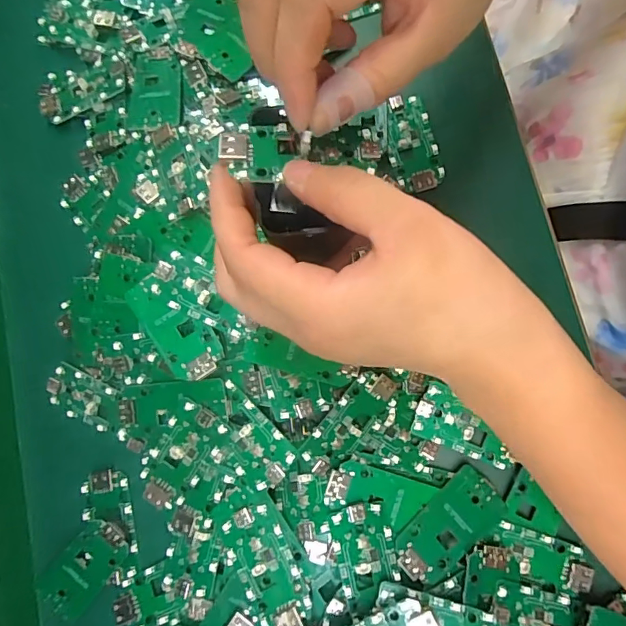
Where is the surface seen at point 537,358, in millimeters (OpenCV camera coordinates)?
(75, 15, 156)

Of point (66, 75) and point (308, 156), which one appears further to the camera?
point (66, 75)

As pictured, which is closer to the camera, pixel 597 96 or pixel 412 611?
pixel 412 611

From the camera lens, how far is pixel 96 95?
1.006 ft

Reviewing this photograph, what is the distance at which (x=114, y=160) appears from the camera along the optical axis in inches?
11.96

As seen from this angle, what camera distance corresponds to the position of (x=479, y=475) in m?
0.26

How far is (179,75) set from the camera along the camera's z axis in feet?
0.98

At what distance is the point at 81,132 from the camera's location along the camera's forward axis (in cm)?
31.4

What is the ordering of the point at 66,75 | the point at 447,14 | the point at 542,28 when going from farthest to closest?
the point at 542,28, the point at 66,75, the point at 447,14

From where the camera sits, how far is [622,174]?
0.28m

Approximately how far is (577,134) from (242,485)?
0.30m

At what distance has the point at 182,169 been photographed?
26.9 centimetres

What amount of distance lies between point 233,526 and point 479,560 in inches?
5.08

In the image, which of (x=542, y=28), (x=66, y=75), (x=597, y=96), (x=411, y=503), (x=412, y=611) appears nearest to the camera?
(x=412, y=611)

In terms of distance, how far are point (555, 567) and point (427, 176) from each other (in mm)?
229

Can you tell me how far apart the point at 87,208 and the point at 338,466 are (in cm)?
22.8

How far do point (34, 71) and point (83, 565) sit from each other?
331mm

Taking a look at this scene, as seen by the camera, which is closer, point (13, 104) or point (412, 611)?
point (412, 611)

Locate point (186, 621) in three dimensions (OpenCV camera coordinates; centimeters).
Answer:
(-6.9, 17.0, 25.6)

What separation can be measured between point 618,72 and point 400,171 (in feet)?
0.48

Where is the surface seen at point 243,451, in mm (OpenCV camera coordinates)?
(-37, 74, 249)

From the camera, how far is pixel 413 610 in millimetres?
225

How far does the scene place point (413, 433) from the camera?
0.860 feet
